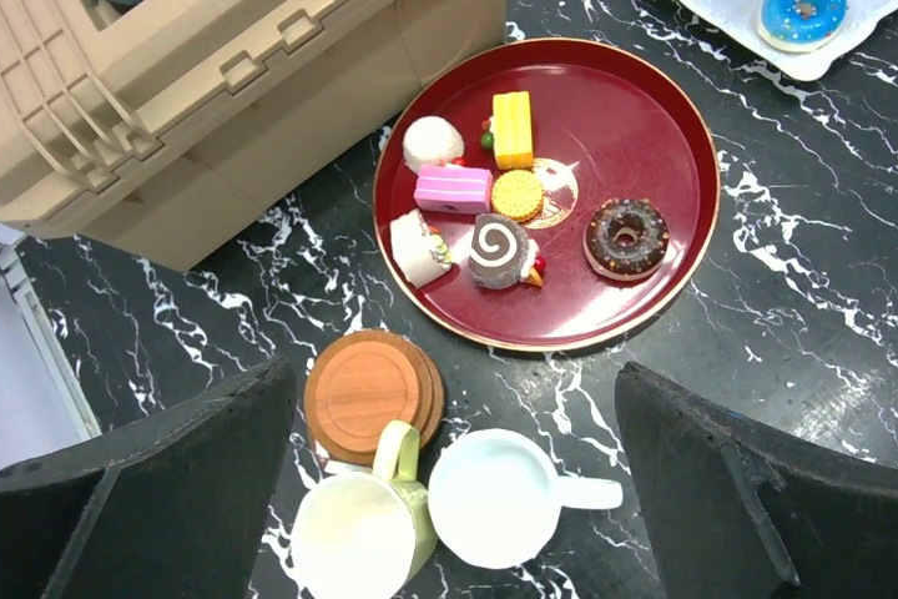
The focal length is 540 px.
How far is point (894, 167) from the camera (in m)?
0.45
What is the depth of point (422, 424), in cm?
42.7
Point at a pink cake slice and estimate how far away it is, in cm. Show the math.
Position in the image: (454, 187)
Endpoints: (416, 186), (490, 192)
Apparent size = √((490 - 416)² + (192 - 186)²) = 74 px
Physical size ≈ 6.8 cm
Depth = focal length × physical size / apparent size = 540 × 6.8 / 74 = 49.6 cm
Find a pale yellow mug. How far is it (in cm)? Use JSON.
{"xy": [363, 530], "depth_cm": 34.5}
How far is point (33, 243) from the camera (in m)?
0.59
